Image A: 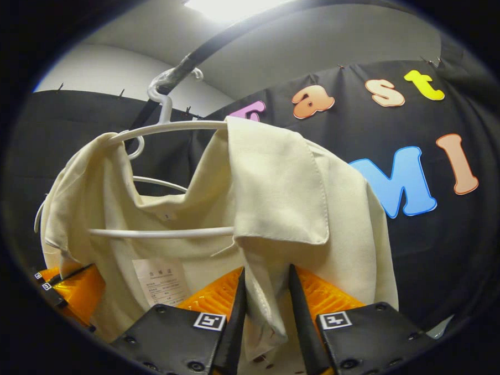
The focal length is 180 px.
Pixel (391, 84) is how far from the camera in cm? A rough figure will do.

About 52 cm.

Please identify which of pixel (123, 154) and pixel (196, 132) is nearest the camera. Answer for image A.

Pixel (123, 154).

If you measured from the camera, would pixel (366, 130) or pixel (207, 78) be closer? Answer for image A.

Pixel (366, 130).

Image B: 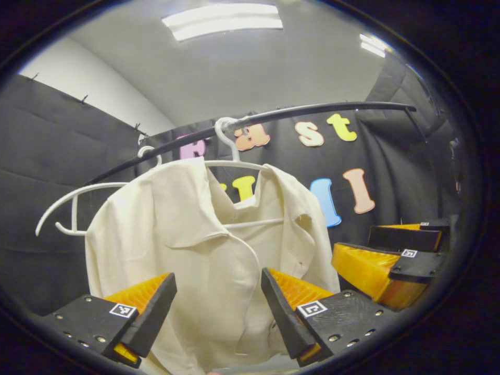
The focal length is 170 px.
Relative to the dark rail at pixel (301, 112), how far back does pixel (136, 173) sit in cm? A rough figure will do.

About 75 cm.

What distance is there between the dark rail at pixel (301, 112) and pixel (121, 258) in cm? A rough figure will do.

About 35 cm.

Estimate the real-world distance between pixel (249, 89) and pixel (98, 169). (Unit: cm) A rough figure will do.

About 214 cm.

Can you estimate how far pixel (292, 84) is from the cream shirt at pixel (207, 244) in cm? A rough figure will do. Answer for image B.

About 254 cm.

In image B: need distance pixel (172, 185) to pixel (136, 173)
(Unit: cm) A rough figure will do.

About 110 cm.

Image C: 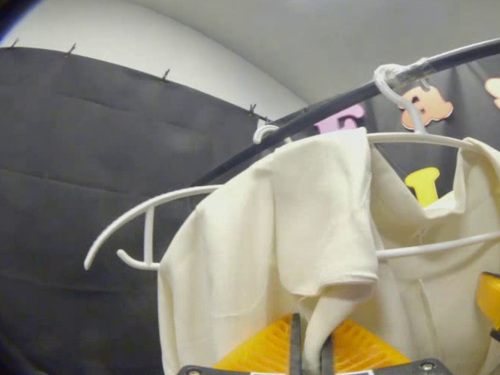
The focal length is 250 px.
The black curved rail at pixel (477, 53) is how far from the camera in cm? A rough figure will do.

About 11 cm.

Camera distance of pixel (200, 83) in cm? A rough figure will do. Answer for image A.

About 201 cm.

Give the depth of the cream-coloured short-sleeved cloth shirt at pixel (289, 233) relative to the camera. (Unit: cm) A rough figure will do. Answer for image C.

About 14 cm.

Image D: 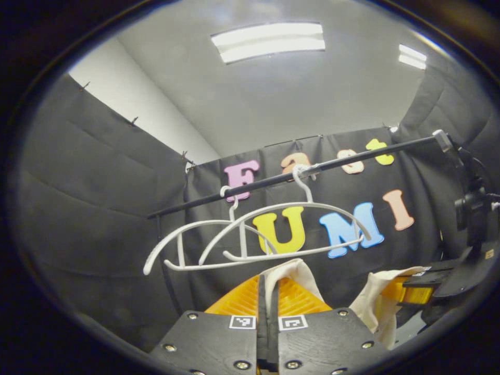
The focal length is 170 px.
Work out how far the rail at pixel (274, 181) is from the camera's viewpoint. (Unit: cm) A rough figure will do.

About 36 cm.

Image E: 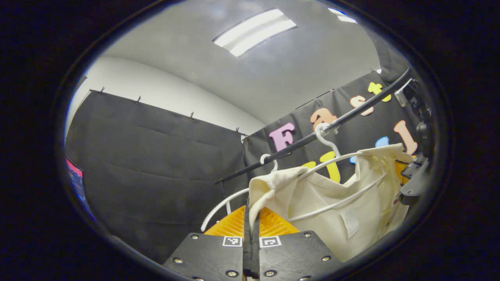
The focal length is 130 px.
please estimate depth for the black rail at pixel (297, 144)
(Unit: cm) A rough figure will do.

About 29 cm.

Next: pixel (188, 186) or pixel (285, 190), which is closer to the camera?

Pixel (285, 190).

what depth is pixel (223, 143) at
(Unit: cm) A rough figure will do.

About 129 cm.

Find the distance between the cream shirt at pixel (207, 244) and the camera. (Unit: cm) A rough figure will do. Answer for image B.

About 16 cm.

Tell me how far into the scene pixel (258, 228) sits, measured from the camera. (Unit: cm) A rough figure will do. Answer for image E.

About 9 cm.

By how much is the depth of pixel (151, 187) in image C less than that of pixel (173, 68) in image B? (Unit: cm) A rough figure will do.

46 cm.

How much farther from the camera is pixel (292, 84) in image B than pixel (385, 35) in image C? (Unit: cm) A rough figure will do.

44 cm.

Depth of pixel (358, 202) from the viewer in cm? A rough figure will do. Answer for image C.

About 11 cm.

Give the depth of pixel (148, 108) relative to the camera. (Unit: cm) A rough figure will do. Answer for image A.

About 19 cm.

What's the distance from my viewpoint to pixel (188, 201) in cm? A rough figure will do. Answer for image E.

About 72 cm.

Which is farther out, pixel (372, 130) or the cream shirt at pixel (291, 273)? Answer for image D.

Pixel (372, 130).

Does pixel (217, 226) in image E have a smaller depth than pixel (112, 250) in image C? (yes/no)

Yes.

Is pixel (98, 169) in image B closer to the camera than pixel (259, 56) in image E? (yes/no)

Yes.

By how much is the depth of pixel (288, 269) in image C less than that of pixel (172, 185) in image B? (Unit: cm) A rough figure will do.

6 cm.

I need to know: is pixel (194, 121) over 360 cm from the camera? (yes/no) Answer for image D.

No.

